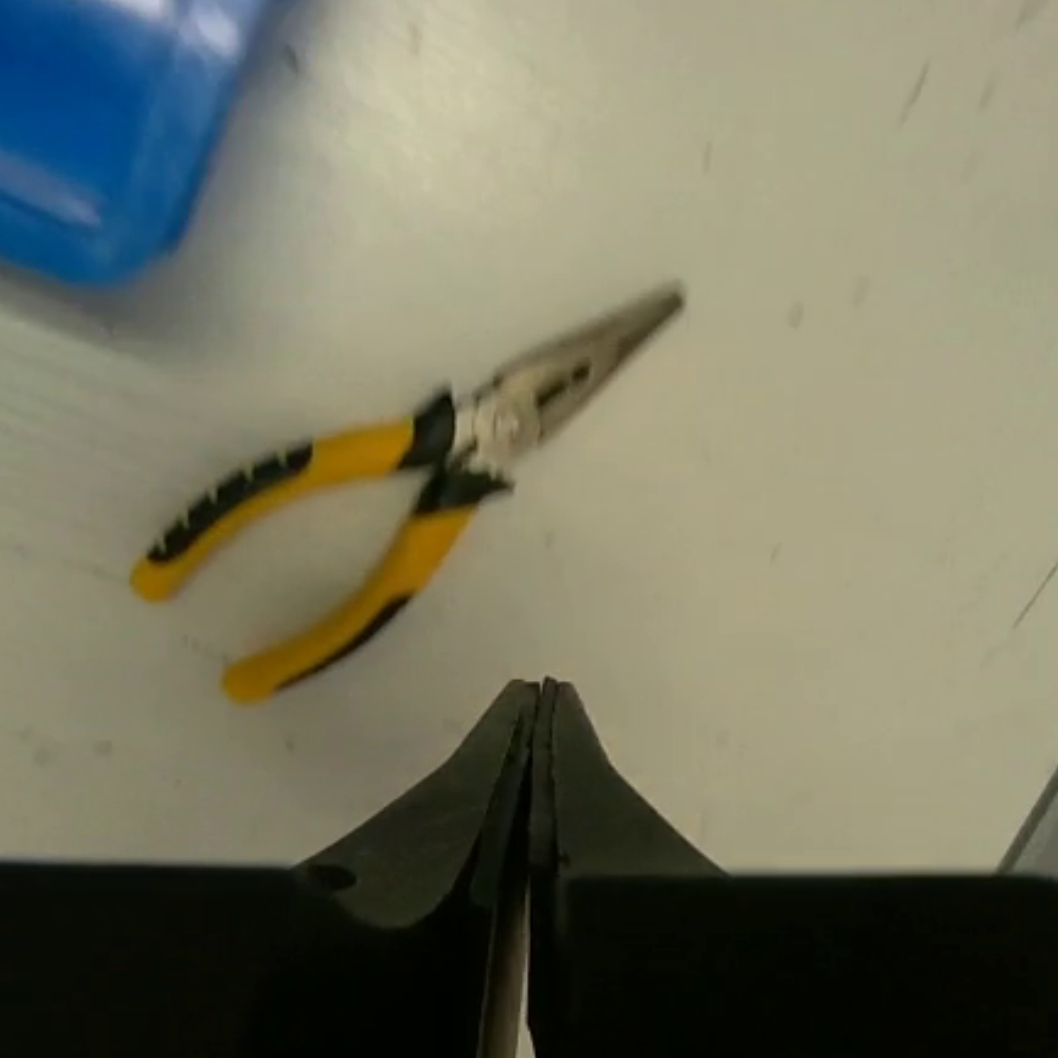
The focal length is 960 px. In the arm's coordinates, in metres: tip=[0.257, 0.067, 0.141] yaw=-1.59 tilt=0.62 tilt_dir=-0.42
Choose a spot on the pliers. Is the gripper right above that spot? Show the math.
Pliers: pixel (467, 441)
Spot straight below the gripper: (441, 519)
Gap right in the picture: about 0.009 m
Gap up in the picture: about 0.019 m
Picture right, in the arm's axes = (cos(yaw), sin(yaw)) = (cos(-1.59), sin(-1.59)) = (-0.019, -1.000)
Picture up, in the arm's axes = (-sin(yaw), cos(yaw)) = (1.000, -0.019)
Move = gap right * picture right + gap up * picture up = 0.009 * (-0.019, -1.000) + 0.019 * (1.000, -0.019) = (0.019, -0.009) m
Target = tip + move = (0.257, 0.067) + (0.019, -0.009) = (0.276, 0.058) m
Length of the move = sqrt(0.019^2 + (-0.009)^2) = 0.021 m
Lined up (within 0.02 m)? 0.021 >= 0.02, so no
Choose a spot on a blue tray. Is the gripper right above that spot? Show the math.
Blue tray: pixel (45, 128)
Spot straight below the gripper: (441, 519)
Gap right in the picture: about -0.084 m
Gap up in the picture: about 0.093 m
Picture right, in the arm's axes = (cos(yaw), sin(yaw)) = (cos(-1.59), sin(-1.59)) = (-0.019, -1.000)
Picture up, in the arm's axes = (-sin(yaw), cos(yaw)) = (1.000, -0.019)
Move = gap right * picture right + gap up * picture up = -0.084 * (-0.019, -1.000) + 0.093 * (1.000, -0.019) = (0.095, 0.082) m
Target = tip + move = (0.257, 0.067) + (0.095, 0.082) = (0.352, 0.149) m
Length of the move = sqrt(0.095^2 + 0.082^2) = 0.125 m
Lined up (within 0.02 m)? 0.125 >= 0.02, so no
